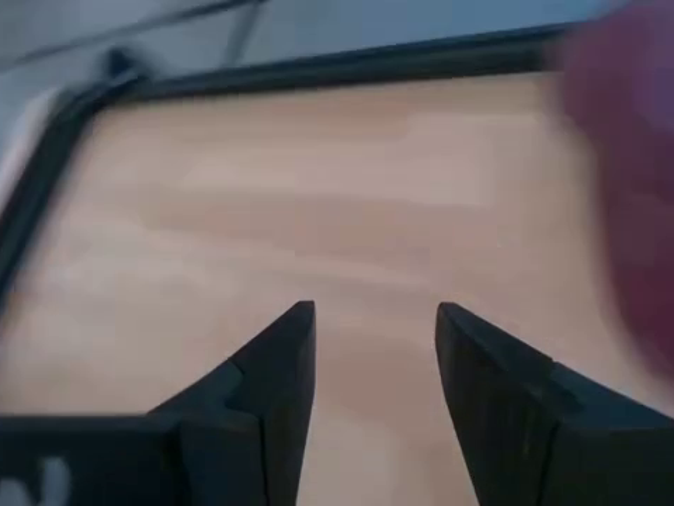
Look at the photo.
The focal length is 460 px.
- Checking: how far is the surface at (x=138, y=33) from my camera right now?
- 260.1 centimetres.
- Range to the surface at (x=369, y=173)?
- 33.4 centimetres.
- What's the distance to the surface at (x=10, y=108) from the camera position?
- 298.7 centimetres.
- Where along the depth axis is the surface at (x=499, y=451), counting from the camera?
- 7.9 centimetres.
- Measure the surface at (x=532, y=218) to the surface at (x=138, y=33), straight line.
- 293.0 centimetres.
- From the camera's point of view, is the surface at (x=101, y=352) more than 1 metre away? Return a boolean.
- False
